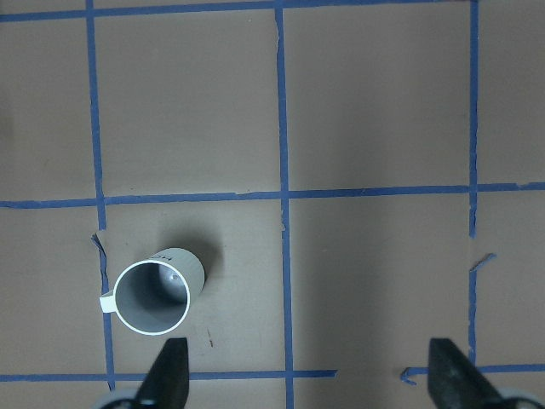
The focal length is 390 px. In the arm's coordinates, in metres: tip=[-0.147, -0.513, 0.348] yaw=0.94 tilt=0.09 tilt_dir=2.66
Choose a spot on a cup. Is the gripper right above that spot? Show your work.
Cup: pixel (152, 296)
Where the gripper would land: (290, 244)
Offset right in the image ~ -0.177 m
Offset up in the image ~ -0.059 m
Image right, in the arm's axes = (cos(yaw), sin(yaw)) = (cos(0.94), sin(0.94)) = (0.590, 0.808)
Image up, in the arm's axes = (-sin(yaw), cos(yaw)) = (-0.808, 0.590)
Move = offset right * image right + offset up * image up = -0.177 * (0.590, 0.808) + (-0.059) * (-0.808, 0.590) = (-0.057, -0.178) m
Goal = tip + move = (-0.147, -0.513) + (-0.057, -0.178) = (-0.204, -0.691) m
Length of the move = sqrt((-0.057)**2 + (-0.178)**2) = 0.187 m
Lined up (within 0.02 m)? 0.187 >= 0.02, so no
